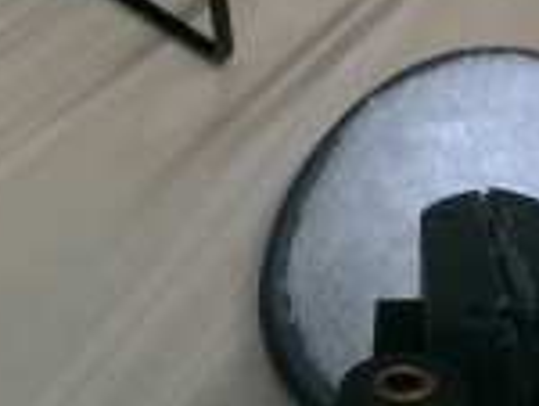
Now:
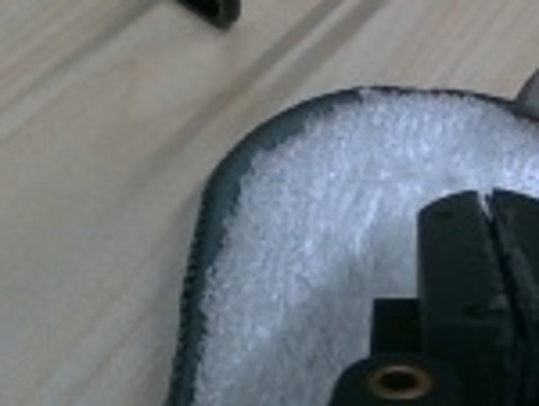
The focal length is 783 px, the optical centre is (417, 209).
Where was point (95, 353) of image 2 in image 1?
[112, 335]
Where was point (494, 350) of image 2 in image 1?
on the gripper
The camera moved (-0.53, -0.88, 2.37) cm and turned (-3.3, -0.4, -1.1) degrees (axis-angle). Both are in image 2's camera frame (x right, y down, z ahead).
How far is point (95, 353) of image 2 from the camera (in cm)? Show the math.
Match in image 1: (112, 335)
Lens distortion: small
Corrected for the turn = (112, 335) rotated by (3.3, 0.4, 1.1) degrees = (119, 283)
Disparity in y = 283 - 353 = -70 px
Pixels from centre = 283 - 209 = 74 px
Depth = (focal length · move down - pixels from centre · move ahead) / disparity = (783 · (-0.88) - 74 · 2.37) / (-70) = (-689.04 - 175.38) / (-70) = -864.42 / (-70) = 12.3 cm
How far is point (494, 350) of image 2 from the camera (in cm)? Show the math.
Match in image 1: it moves with the camera, so can't triangulate
Depth by eye ≈ 7.9 cm
